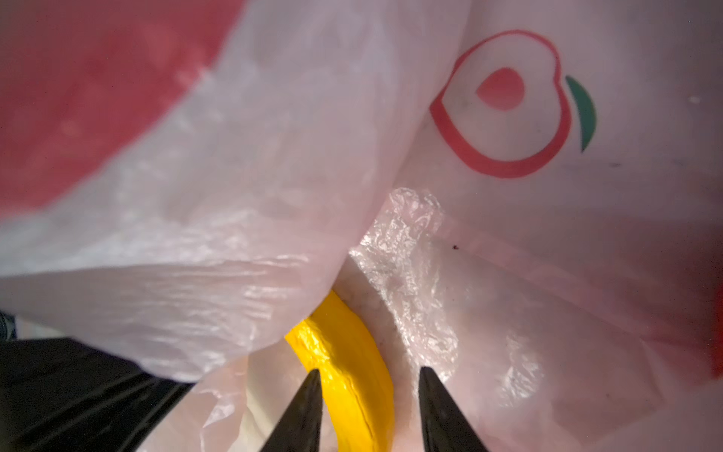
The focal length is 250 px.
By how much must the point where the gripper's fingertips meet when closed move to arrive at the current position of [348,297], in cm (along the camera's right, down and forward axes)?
(-0.9, -2.0, 3.7)

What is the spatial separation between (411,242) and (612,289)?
3.07 inches

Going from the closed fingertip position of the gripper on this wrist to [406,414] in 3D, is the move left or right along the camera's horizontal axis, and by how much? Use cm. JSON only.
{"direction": "right", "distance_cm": 2.2}

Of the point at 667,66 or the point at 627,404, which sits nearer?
the point at 667,66

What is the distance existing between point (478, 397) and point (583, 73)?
13.1 cm

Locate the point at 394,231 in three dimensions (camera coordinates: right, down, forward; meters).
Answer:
(0.013, -0.002, 0.117)

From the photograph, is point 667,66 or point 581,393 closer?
point 667,66

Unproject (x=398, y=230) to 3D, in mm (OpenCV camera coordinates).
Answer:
(15, -2, 117)

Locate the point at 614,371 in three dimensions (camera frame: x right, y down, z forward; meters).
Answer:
(0.100, 0.051, 0.102)

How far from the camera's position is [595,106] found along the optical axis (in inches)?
3.46

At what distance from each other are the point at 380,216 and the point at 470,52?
0.069 m

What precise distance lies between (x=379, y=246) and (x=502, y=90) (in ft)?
0.250

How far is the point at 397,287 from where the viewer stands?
122mm

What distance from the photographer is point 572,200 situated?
0.095 meters

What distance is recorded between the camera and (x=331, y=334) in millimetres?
124

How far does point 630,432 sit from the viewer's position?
104 millimetres

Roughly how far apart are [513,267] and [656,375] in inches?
2.54

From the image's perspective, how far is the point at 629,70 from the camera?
84 mm

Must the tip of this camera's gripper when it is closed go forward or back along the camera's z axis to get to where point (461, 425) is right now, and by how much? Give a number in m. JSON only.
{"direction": "back", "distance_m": 0.027}

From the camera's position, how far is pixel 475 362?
0.388ft

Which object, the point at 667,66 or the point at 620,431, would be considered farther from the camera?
the point at 620,431

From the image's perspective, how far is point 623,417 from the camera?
0.342 feet

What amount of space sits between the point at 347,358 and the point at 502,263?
0.080m

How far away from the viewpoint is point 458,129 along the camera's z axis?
4.00 inches

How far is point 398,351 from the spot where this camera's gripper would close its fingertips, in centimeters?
3.9
